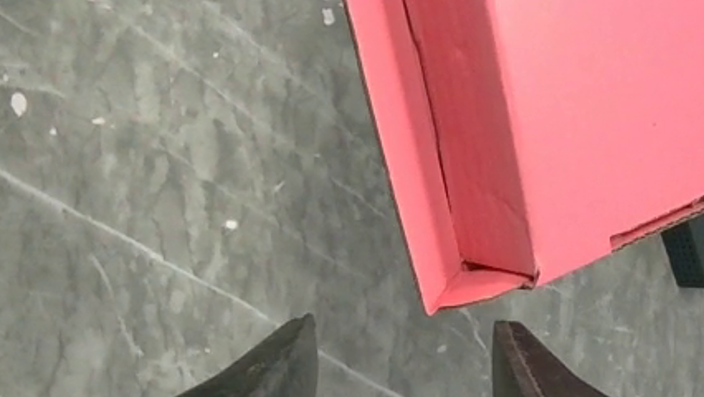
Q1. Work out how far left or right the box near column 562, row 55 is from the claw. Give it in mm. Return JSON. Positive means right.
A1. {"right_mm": 31}

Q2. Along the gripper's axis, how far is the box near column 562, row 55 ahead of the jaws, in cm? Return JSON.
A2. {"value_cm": 4}

